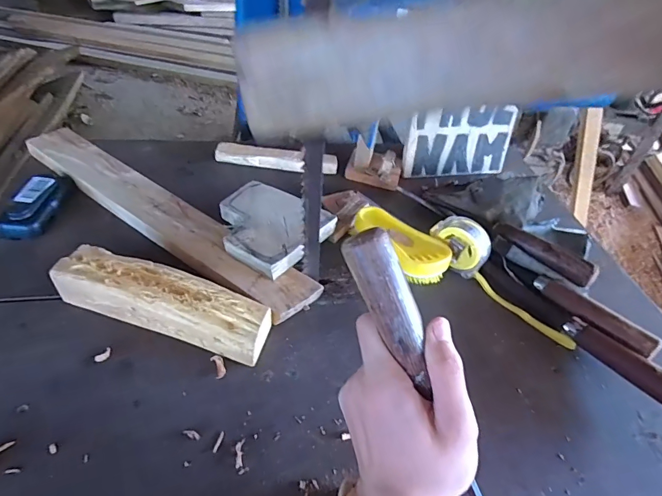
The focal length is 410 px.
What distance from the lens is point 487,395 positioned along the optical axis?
0.391m

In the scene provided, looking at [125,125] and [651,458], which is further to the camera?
[125,125]

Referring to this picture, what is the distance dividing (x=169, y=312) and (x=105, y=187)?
9.59 inches

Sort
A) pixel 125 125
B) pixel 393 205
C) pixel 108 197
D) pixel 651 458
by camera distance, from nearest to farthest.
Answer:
pixel 651 458 < pixel 108 197 < pixel 393 205 < pixel 125 125

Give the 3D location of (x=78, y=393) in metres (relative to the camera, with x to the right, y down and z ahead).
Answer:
(-0.215, 0.124, 0.346)

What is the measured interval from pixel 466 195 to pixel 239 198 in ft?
1.013

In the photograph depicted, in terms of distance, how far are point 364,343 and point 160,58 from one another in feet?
8.666

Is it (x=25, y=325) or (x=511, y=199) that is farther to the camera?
(x=511, y=199)

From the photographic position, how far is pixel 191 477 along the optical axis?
12.15 inches

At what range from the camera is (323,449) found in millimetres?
335

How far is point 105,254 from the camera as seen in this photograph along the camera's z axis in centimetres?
40.7

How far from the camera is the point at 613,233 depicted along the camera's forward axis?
1.795m

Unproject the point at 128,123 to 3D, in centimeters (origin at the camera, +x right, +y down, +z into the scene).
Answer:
(-97.4, -60.0, 195.2)

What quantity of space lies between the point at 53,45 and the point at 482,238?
2596 millimetres

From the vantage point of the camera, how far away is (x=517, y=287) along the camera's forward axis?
0.482 m

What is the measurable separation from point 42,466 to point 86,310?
14.3cm

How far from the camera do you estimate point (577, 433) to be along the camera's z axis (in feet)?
1.205

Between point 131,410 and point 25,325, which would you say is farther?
point 25,325

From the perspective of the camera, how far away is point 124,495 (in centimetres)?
29.5

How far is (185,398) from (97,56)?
2543mm

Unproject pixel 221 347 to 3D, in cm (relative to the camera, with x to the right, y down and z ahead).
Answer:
(-10.1, 9.2, 37.6)

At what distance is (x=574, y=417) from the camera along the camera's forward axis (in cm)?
37.9

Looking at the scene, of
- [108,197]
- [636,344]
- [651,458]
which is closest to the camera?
[651,458]
